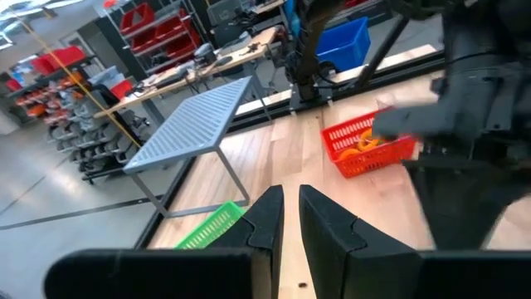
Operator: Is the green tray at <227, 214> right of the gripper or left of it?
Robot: left
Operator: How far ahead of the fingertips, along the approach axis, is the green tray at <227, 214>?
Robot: 0.326 m
